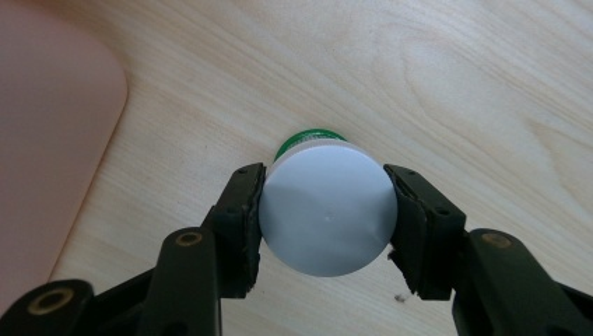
Compute the depth of point (262,30) in camera coordinates. Measure in cm. Reply in plain English.
Answer:
From where the picture was taken, point (262,30) is about 13.0 centimetres away.
So how far away from us is point (263,116) in this picture? Measure in cm. Reply in plain English.
Answer:
The distance between the lens and point (263,116) is 13.8 centimetres.
Nearer to camera: point (557,46), or point (488,237)? Reply in plain English.
Answer:
Looking at point (557,46) and point (488,237), what sits nearer the lens is point (488,237).
Which lies at a shorter distance from the camera: point (79,132) or point (499,256)? Reply in plain English.
Answer:
Between point (79,132) and point (499,256), the lens is nearest to point (499,256).
Point (263,116) to point (165,17), how far? Measure in cm. Reply in plain English.
Answer:
Point (263,116) and point (165,17) sit about 5.9 centimetres from each other.
